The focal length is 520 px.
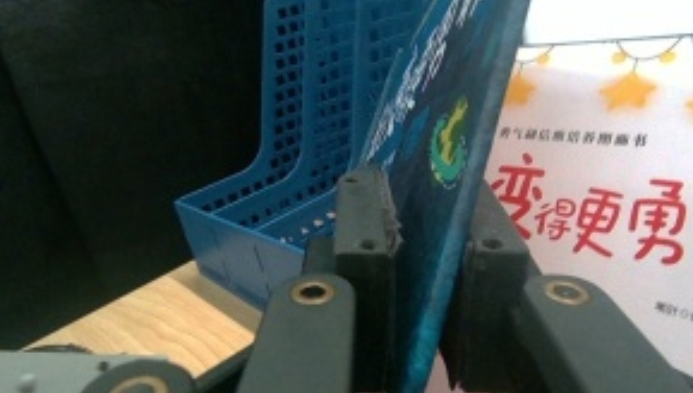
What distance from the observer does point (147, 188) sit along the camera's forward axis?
130.3cm

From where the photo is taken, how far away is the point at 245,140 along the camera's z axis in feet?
4.724

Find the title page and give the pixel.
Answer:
(684, 168)

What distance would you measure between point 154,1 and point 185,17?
8.0 cm

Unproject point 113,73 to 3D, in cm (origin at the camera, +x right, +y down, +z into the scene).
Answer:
(-53.8, -28.7, 121.4)

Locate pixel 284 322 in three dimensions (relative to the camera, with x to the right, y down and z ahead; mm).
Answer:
(-8, 16, 65)

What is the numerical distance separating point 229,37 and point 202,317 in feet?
3.340

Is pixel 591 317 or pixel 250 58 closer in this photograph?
pixel 591 317

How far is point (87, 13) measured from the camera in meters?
1.163

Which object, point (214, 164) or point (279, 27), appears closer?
point (279, 27)

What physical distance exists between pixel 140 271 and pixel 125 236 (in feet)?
0.339

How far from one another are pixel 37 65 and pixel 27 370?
1120 mm

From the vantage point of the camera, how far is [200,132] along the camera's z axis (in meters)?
1.359

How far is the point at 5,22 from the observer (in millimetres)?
1087

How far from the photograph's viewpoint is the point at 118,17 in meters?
1.200

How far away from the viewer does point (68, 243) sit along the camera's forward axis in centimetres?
121.3

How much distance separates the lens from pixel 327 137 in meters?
0.558

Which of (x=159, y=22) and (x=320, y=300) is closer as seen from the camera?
(x=320, y=300)
